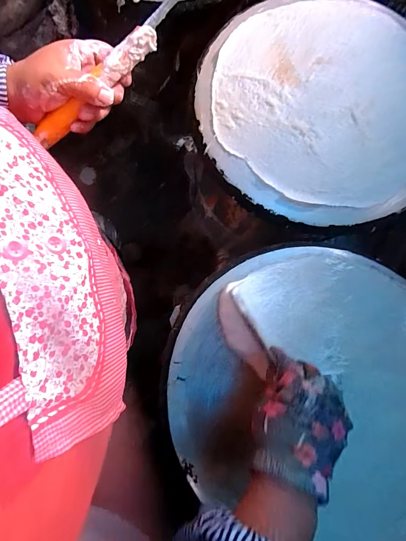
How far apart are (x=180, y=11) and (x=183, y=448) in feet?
2.158

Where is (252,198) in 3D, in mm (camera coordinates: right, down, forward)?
(66, -104, 466)

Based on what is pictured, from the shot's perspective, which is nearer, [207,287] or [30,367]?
[30,367]

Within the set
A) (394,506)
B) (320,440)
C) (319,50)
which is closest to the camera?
(320,440)

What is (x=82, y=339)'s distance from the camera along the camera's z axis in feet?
0.718

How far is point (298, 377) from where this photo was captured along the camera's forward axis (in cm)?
33.0

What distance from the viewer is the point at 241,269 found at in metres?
0.450

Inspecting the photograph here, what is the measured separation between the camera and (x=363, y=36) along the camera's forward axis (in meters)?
0.504

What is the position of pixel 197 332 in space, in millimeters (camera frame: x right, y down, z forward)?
(-11, 78, 433)

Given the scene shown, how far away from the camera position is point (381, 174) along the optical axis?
0.480 meters

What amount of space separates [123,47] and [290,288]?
339mm

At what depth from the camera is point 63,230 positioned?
224 millimetres

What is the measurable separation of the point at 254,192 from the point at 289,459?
0.314 metres

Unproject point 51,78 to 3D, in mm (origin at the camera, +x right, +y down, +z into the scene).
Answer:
(-137, -174, 264)

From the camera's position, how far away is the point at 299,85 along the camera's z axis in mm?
469

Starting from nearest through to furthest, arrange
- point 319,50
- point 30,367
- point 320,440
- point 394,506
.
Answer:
point 30,367, point 320,440, point 394,506, point 319,50

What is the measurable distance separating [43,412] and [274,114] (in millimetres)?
457

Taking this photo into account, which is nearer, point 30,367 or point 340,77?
point 30,367

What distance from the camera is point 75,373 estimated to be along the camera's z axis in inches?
8.24

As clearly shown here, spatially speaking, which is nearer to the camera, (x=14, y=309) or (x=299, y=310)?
(x=14, y=309)

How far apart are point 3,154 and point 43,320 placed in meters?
0.120

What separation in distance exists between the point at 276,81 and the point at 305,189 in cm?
16.4

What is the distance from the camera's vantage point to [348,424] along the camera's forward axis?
1.102 feet
